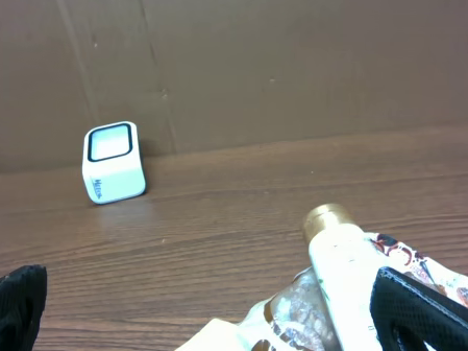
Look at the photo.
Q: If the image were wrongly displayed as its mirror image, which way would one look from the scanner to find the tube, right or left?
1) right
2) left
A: 2
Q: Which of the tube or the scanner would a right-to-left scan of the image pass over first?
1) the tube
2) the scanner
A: 1
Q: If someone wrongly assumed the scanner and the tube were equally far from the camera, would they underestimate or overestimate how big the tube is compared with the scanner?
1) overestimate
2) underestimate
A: 1
